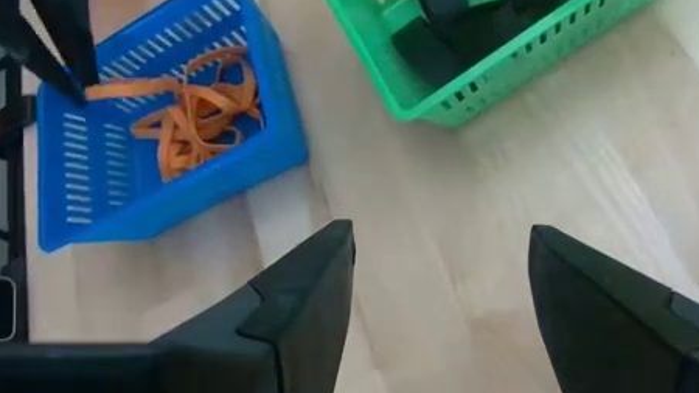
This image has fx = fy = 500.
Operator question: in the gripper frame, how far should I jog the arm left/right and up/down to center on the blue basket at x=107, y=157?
19.5 cm to the left and 5.7 cm down.
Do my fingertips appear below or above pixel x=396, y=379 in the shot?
Above.
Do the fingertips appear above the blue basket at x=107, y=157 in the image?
No.
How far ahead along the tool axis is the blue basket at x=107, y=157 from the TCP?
20.1 cm.
